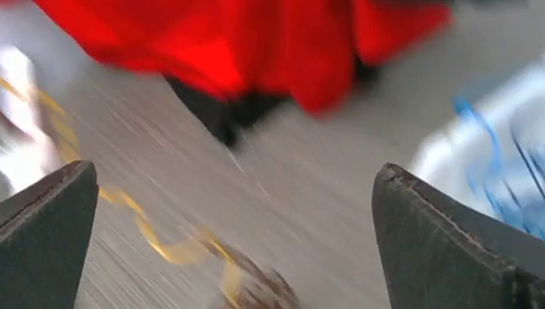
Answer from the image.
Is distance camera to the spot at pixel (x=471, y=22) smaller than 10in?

No.

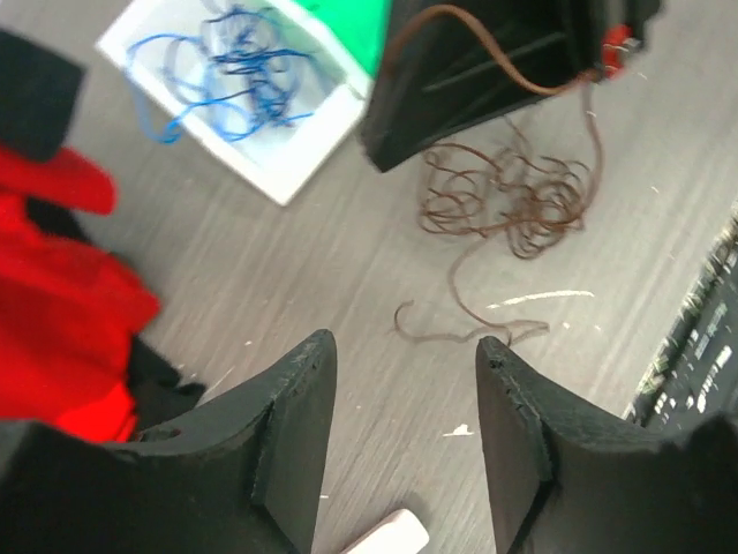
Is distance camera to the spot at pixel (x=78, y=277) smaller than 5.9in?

No.

